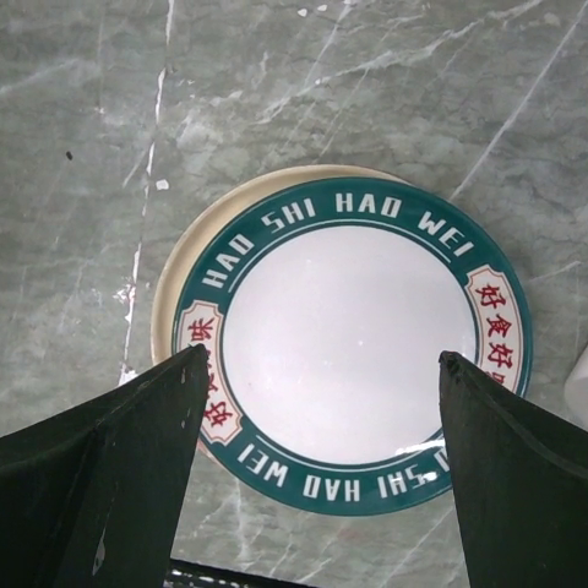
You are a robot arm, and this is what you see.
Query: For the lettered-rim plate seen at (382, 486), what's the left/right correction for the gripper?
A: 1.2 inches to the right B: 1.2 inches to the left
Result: A
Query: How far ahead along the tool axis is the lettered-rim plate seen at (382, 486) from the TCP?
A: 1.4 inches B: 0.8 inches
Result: A
